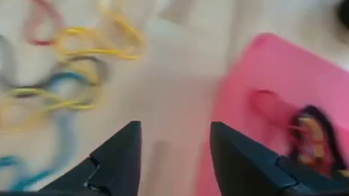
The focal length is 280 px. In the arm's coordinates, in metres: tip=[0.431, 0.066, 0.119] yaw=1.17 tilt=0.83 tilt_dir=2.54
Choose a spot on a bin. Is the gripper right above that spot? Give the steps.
Bin: at (309, 124)
Where the gripper would land: (136, 180)
Error right in the image: about 0.178 m
Error up in the image: about 0.060 m
Image right, in the arm's axes = (cos(yaw), sin(yaw)) = (cos(1.17), sin(1.17)) = (0.390, 0.921)
Image up, in the arm's axes = (-sin(yaw), cos(yaw)) = (-0.921, 0.390)
Move = error right * image right + error up * image up = 0.178 * (0.390, 0.921) + 0.060 * (-0.921, 0.390) = (0.014, 0.187) m
Target = tip + move = (0.431, 0.066) + (0.014, 0.187) = (0.445, 0.253) m
Distance to move = sqrt(0.014^2 + 0.187^2) = 0.188 m
Lined up (within 0.02 m)? 0.188 >= 0.02, so no
